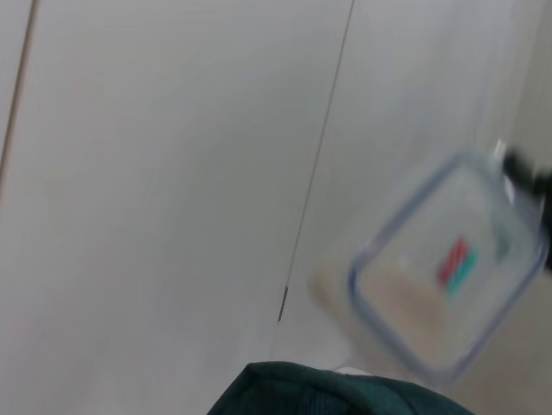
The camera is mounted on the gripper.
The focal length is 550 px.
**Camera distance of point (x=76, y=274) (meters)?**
0.385 m, roughly.

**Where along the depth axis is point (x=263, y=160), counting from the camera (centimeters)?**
The camera is 54.6 cm from point (x=263, y=160).

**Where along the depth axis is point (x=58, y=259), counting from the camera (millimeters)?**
Maybe 369 mm.

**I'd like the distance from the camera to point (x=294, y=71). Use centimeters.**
Estimated at 55.8 cm.

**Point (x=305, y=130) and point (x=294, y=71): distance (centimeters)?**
~7.0 cm

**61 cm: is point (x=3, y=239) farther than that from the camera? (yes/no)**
no

